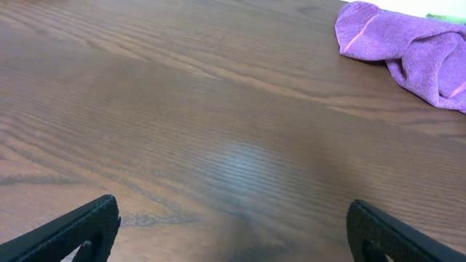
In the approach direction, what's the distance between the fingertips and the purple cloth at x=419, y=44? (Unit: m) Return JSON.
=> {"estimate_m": 0.259}
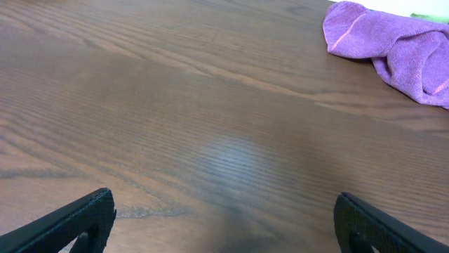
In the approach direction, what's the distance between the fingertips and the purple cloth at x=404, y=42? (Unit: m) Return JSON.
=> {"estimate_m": 0.259}
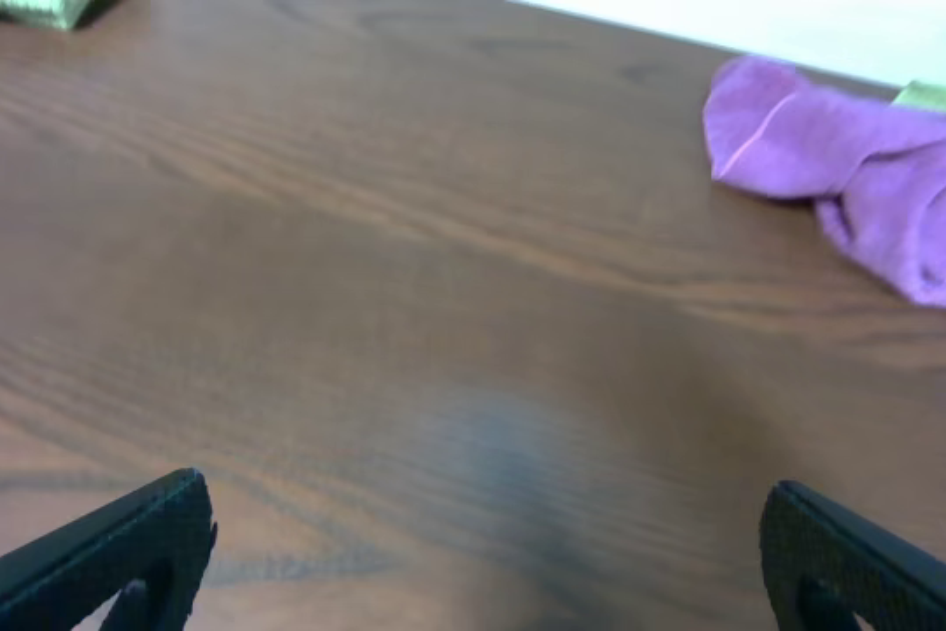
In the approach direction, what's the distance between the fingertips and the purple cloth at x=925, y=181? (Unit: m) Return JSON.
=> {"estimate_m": 0.266}
